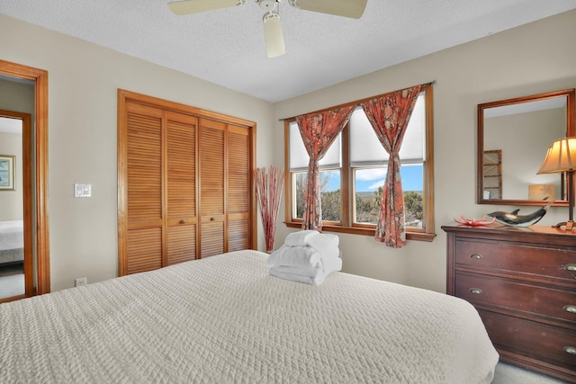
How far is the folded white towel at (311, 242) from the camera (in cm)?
172.2
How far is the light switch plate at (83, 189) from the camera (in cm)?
220.7
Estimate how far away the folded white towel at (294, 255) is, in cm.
159.4
